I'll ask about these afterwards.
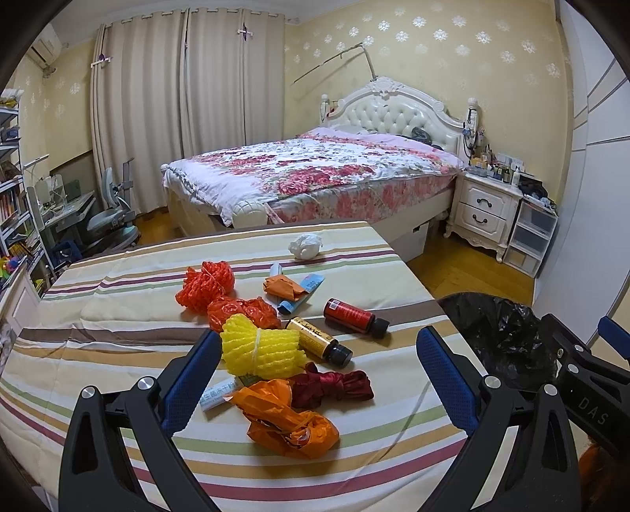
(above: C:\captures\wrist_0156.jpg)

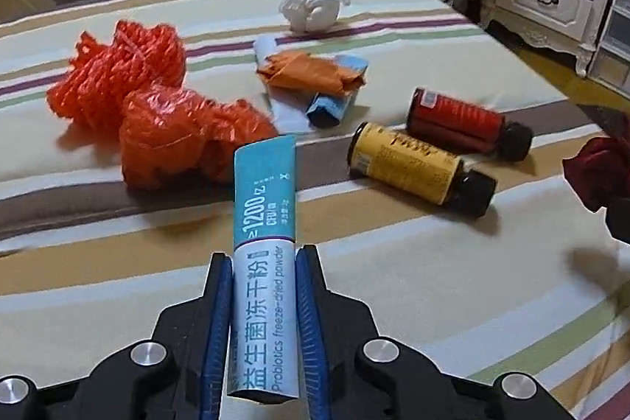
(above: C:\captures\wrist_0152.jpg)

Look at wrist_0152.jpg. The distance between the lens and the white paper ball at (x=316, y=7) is 0.315 m.
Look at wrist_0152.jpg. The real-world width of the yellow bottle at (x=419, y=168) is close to 0.025 m.
